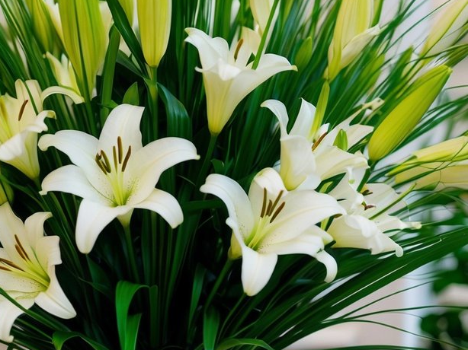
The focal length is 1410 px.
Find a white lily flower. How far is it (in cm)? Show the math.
Location: (116, 173)
Endpoints: (43, 192), (196, 151)
Size in pixels = √((196 − 43)² + (192 − 151)²) = 158 px
True size ≈ 15.0 cm
Depth = focal length × true size ÷ size in pixels = 1410 × 15.0 ÷ 158 = 133.9 cm
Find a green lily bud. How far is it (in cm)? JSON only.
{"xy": [81, 22], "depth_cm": 133.6}
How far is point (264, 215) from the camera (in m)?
1.349
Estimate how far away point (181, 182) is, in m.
1.451
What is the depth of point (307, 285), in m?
1.440
